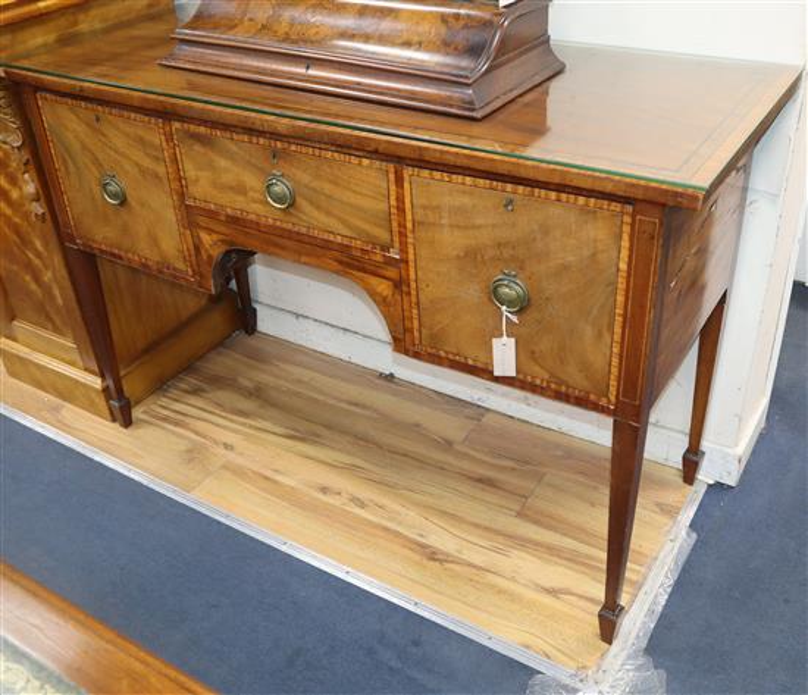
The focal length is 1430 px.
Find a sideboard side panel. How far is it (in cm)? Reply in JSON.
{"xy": [698, 269], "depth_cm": 256.0}
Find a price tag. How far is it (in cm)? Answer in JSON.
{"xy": [504, 348], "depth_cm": 255.0}
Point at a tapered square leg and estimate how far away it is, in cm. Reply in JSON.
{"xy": [622, 519], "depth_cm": 266.4}
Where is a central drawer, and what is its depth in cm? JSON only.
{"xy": [287, 185], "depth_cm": 263.4}
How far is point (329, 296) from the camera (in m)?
3.64
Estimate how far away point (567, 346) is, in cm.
248.4
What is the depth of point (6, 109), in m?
3.01
